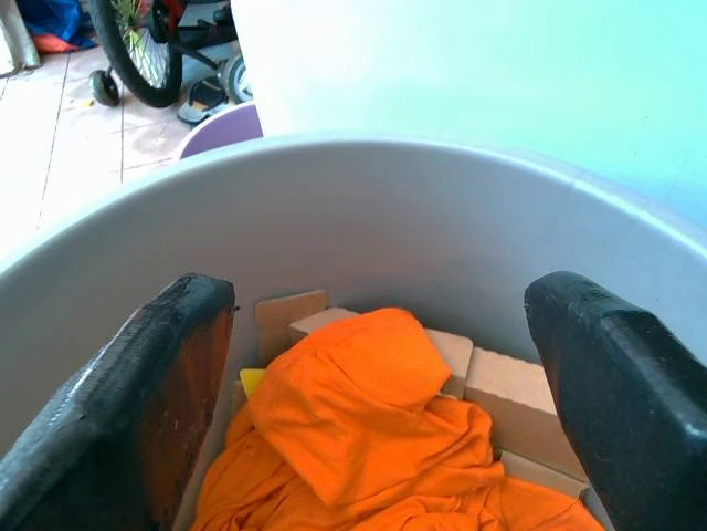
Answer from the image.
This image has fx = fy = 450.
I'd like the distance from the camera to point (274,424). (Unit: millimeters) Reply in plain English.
Point (274,424) has a depth from the camera of 261mm.
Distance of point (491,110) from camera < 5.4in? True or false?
false
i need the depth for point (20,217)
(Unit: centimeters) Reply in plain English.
Point (20,217) has a depth from the camera of 104.2cm.
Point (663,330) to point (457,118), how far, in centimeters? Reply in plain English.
The distance separating point (663,330) and point (457,118) is roughly 20.9cm.
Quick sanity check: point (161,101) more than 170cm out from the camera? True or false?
false
